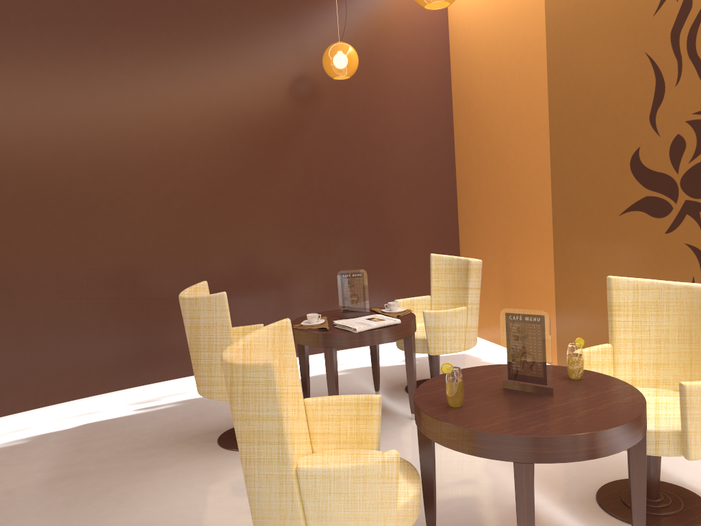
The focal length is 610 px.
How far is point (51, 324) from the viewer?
4598 millimetres

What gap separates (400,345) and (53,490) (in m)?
2.44

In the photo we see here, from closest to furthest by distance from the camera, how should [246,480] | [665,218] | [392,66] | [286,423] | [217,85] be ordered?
[286,423] < [246,480] < [665,218] < [217,85] < [392,66]

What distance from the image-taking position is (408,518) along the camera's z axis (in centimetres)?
207

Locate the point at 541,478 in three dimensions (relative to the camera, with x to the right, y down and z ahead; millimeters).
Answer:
(983, 1110, 3130)

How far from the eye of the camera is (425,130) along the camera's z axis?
5869 millimetres

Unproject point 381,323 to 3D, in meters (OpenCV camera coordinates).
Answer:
(0.20, 0.38, 3.83)

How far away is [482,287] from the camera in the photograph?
5717 millimetres

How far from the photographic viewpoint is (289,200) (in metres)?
5.46

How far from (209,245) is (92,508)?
2.50 meters

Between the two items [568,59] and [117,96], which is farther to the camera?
[117,96]

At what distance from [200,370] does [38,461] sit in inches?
47.4

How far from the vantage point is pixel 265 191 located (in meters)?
5.37

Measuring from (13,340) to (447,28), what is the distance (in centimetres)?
465

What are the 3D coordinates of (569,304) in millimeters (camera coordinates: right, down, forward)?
(1624, 308, 4508)

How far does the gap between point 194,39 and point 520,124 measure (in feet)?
9.08

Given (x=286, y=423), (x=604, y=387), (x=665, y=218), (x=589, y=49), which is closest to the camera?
(x=286, y=423)

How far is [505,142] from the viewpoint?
16.8ft

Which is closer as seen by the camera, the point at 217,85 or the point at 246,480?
the point at 246,480

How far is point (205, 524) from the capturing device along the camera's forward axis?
2.90 m

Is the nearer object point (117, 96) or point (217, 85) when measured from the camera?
point (117, 96)

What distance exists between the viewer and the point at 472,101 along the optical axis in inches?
219

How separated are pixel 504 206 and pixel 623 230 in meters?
1.40
